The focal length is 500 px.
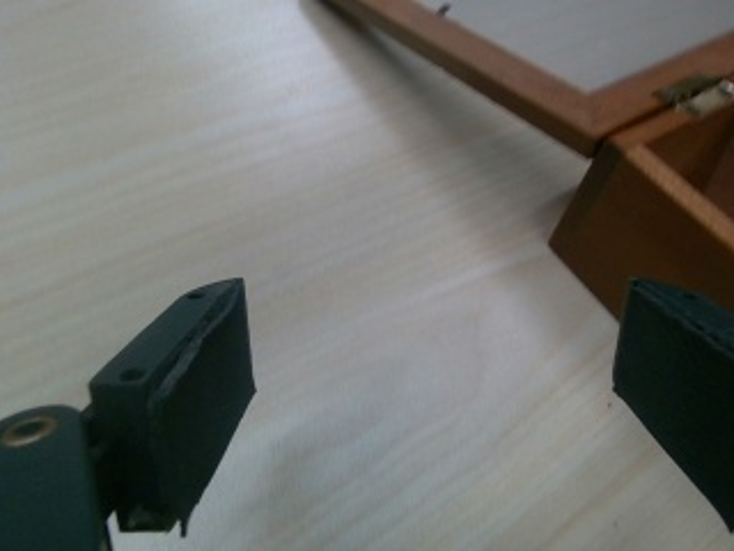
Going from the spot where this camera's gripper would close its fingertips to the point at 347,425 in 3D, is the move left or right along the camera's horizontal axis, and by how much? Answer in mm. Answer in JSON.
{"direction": "left", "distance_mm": 19}

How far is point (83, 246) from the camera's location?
174mm

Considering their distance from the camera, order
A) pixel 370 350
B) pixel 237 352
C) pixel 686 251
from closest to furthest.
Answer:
pixel 237 352 → pixel 686 251 → pixel 370 350

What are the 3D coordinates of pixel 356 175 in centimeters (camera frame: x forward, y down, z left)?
(19.6, -3.9, 0.4)

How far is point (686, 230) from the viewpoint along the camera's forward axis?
0.129 m

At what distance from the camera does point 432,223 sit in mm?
184

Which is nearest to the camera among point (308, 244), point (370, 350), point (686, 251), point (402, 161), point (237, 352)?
point (237, 352)

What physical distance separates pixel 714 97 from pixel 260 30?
19.7 cm

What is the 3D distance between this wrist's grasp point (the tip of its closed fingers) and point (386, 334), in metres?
0.049

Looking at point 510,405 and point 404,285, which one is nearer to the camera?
point 510,405

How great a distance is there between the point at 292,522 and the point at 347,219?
0.333ft

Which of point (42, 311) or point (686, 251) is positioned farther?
point (42, 311)

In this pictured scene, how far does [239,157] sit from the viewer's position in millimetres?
199

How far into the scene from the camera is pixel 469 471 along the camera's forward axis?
0.138m

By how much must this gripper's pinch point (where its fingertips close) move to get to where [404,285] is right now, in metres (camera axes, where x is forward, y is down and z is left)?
(0.057, -0.004, 0.000)

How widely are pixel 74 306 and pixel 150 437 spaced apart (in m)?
0.119

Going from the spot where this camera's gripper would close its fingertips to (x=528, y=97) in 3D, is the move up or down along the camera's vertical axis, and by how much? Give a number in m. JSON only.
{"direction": "up", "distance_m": 0.065}

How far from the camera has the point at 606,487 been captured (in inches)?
5.39

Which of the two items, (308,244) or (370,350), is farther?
(308,244)

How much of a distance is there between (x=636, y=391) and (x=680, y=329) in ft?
0.054

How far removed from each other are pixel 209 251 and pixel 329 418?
73 millimetres

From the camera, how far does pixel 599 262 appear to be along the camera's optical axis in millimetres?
161

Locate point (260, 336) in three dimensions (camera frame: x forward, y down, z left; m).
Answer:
(0.158, 0.019, 0.033)

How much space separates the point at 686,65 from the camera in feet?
0.525

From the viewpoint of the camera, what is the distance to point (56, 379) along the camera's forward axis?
0.488 feet

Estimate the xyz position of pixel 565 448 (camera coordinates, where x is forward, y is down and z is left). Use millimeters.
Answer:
(142, 50, -58)

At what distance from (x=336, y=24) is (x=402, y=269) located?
14.9 cm
